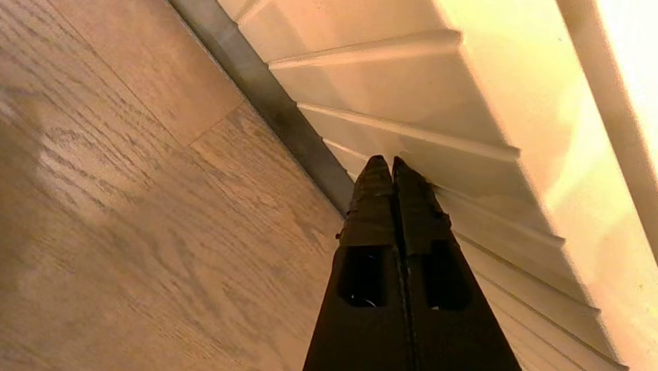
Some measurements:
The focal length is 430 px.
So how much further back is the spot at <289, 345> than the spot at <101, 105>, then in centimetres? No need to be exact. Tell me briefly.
Roughly 12 cm.
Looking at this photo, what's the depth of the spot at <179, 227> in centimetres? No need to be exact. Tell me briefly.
47 cm.
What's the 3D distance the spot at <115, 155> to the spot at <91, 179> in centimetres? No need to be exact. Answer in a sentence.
That's roughly 3 cm.
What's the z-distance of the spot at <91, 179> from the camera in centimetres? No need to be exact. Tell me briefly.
Somewhere near 44 cm.
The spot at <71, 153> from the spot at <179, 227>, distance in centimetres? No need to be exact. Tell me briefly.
Just about 13 cm.
